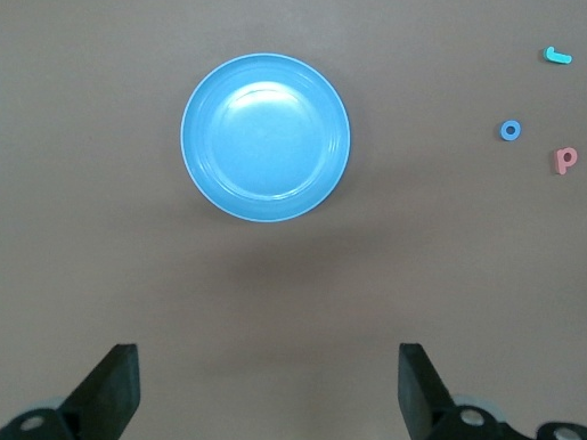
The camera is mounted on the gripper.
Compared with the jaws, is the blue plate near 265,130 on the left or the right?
left
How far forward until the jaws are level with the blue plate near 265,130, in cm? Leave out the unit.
37.8
